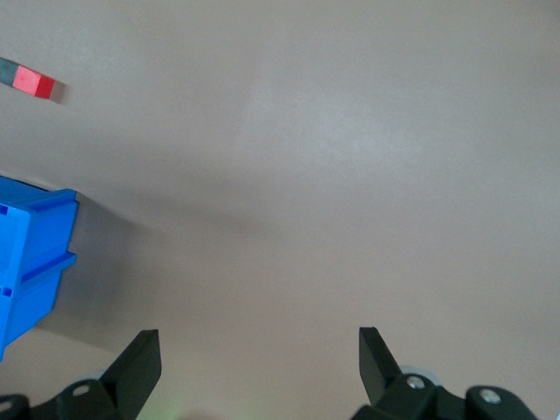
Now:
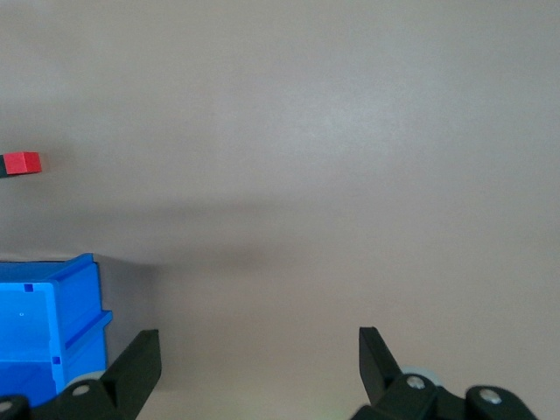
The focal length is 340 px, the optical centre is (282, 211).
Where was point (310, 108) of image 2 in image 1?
[344, 127]
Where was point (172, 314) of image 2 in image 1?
[138, 278]
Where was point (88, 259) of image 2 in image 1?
[71, 196]
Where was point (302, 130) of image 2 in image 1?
[329, 145]
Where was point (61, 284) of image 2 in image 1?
[38, 216]
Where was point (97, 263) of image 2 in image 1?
[78, 203]
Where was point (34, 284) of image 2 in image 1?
[10, 208]
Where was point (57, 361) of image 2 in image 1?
[7, 293]
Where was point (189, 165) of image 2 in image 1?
[207, 139]
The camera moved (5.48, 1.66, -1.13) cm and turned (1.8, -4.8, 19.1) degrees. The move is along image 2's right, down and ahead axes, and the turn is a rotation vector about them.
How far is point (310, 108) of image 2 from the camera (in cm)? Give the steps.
Match in image 1: (344, 127)
Lens distortion: small
Without the rotation = (344, 127) rotated by (-1.8, 4.8, -19.1) degrees = (343, 116)
Disparity in x = 343 - 310 = 33 px
Pixels from centre = 343 - 282 = 61 px
Depth = (focal length * move right - pixels from centre * move ahead) / disparity = (340 * 5.48 - 61 * (-1.13)) / 33 = (1863.2 - (-68.93)) / 33 = 1932.13 / 33 = 58.5 cm
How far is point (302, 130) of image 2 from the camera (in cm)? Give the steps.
Match in image 1: (329, 145)
Lens distortion: small
Without the rotation = (329, 145) rotated by (-1.8, 4.8, -19.1) degrees = (335, 139)
Disparity in x = 335 - 302 = 33 px
Pixels from centre = 335 - 282 = 53 px
Depth = (focal length * move right - pixels from centre * move ahead) / disparity = (340 * 5.48 - 53 * (-1.13)) / 33 = (1863.2 - (-59.89)) / 33 = 1923.09 / 33 = 58.3 cm
